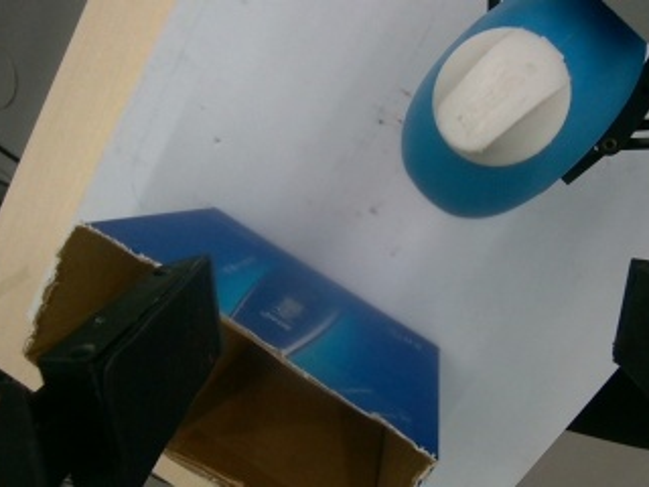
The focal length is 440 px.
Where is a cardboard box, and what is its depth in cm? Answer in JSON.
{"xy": [313, 416], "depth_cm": 37.2}
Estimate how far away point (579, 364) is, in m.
0.394
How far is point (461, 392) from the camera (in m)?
0.412
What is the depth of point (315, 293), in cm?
36.0
